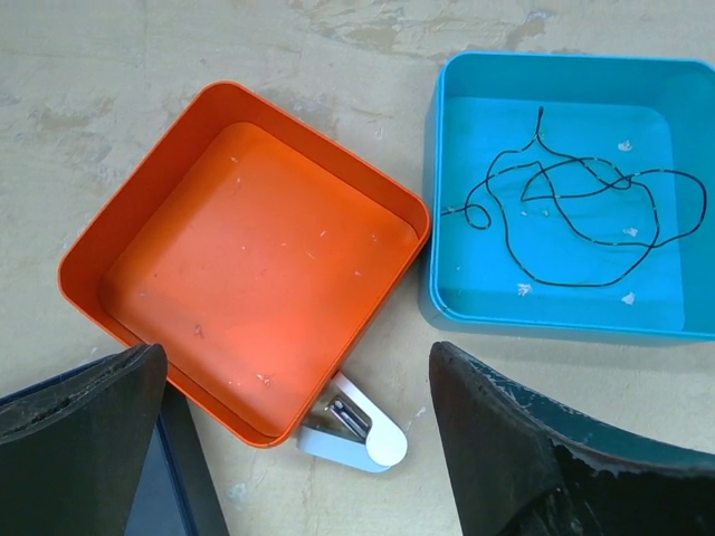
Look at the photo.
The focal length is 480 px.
### To look directly at the orange tray at (x=238, y=261), should a person facing the camera head-on turn left or right?
Right

### If this photo were cut into a left photo and a right photo, which one, right or left, would the orange tray at (x=238, y=261) mostly fit into?
Left

